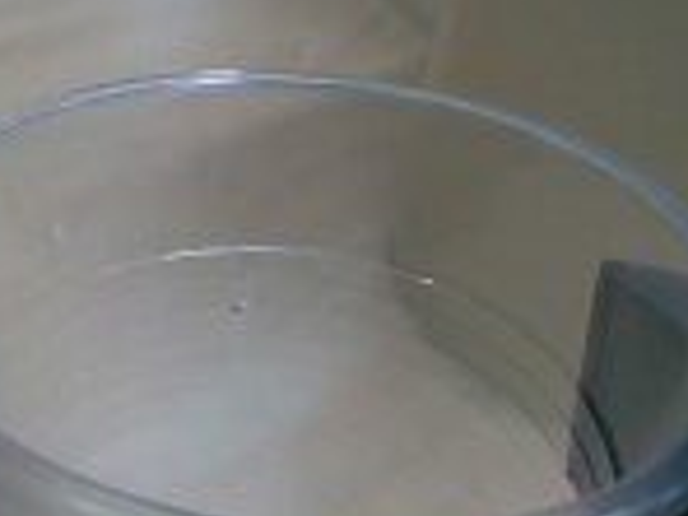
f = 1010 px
What distance is there between the surface at 271,20 and the surface at 192,44?
Answer:
about 0.042 m
What distance is there between the surface at 434,2 and the surface at 499,271?
Answer:
about 0.323 m
What distance is there between the surface at 667,44 and the surface at 402,11?
Answer:
about 0.239 m
Pick the nearer of the surface at 499,271 and the surface at 402,11.
Answer:
the surface at 499,271
From the camera, how far is the surface at 434,2?
Answer:
about 0.420 m
Could you estimate how far the surface at 536,62 is from the camera?
Answer:
about 0.238 m
Of the surface at 667,44 and the surface at 271,20, which one is farther from the camera?
Answer:
the surface at 271,20
What depth would a depth sensor at the camera report for the surface at 192,44?
Answer:
about 0.382 m
